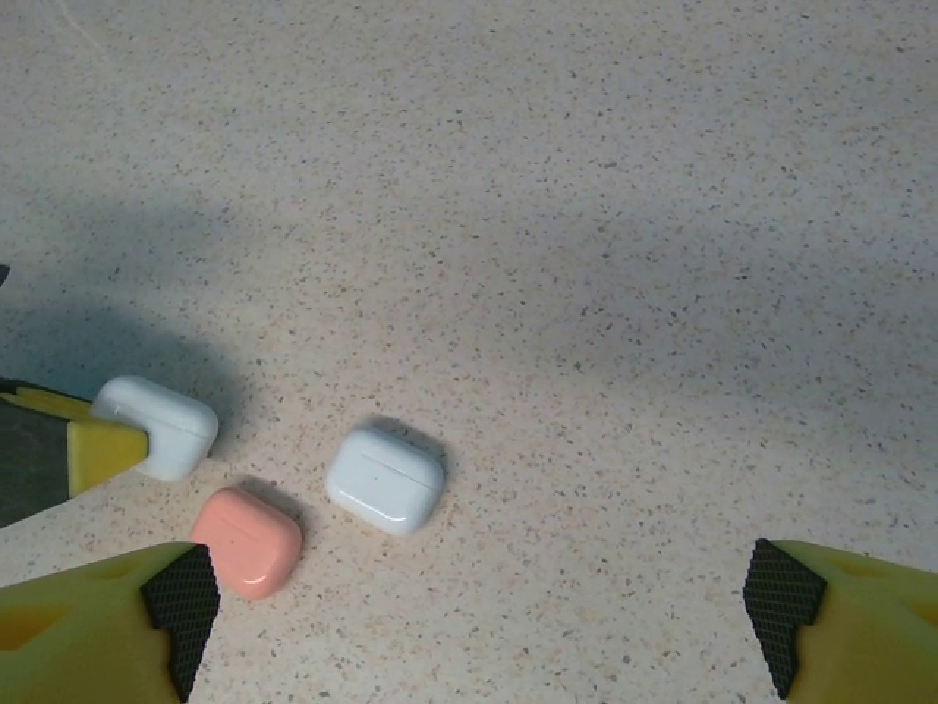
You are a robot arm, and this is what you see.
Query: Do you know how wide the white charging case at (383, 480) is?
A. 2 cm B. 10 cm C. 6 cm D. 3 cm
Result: C. 6 cm
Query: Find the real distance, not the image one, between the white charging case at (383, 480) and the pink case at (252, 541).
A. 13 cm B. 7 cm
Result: B. 7 cm
